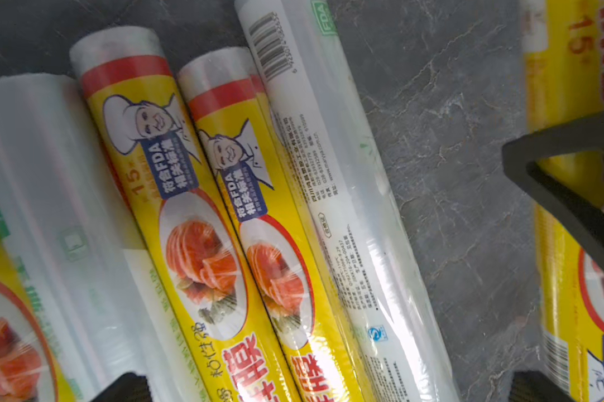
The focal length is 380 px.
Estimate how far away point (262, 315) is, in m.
0.191
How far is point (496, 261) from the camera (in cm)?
27.8
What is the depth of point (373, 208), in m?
0.196
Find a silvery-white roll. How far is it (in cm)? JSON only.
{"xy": [284, 15], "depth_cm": 18.4}
